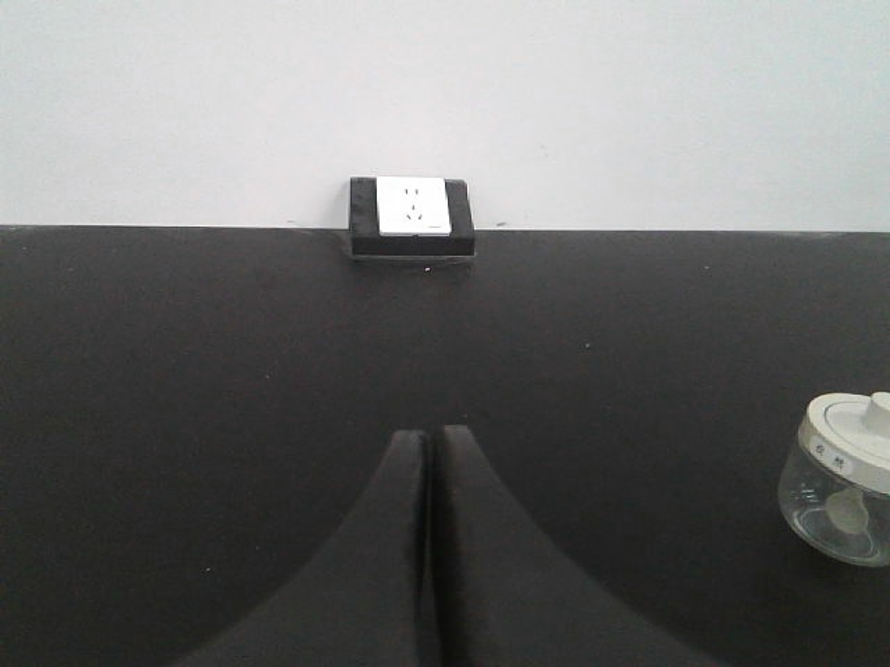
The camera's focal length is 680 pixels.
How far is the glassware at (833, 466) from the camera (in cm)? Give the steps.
Physical span: about 9.9 cm
Endpoints: (833, 393), (833, 557)
Apparent span = 557 - 393 = 164 px
Distance = focal length * physical span / apparent span = 680 * 9.9 / 164 = 41.0 cm
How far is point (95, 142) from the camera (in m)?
0.786
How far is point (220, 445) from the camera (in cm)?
48.6
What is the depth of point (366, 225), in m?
0.804
